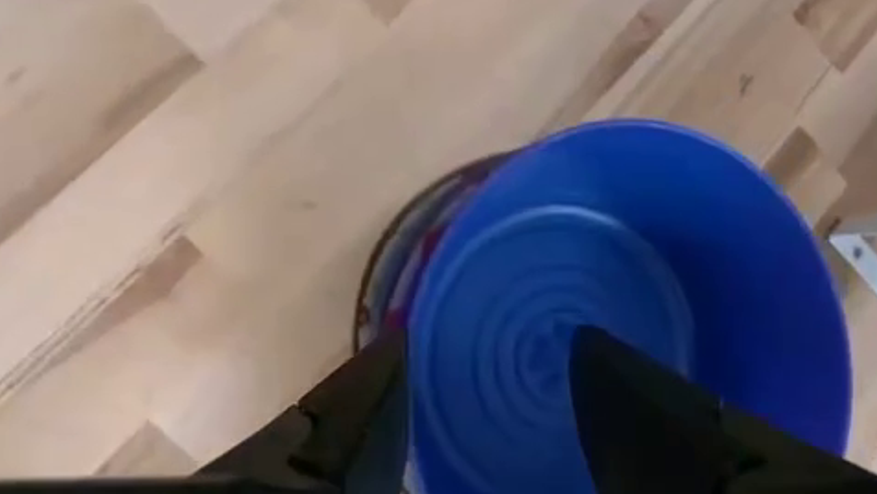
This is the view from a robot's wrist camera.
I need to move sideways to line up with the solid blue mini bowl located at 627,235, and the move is 0.05 meters right.
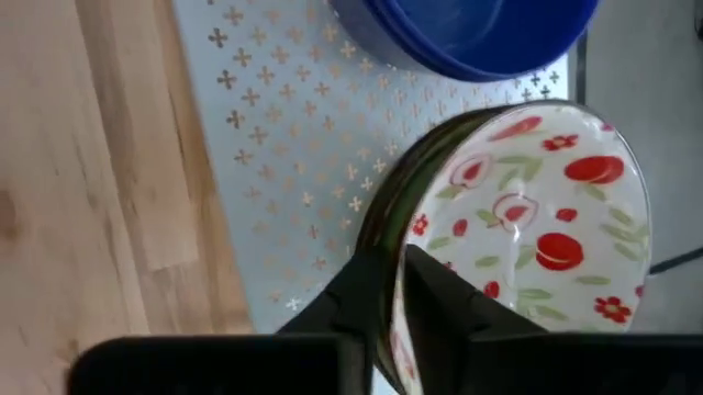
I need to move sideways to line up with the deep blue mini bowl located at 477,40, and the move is 0.05 meters right.
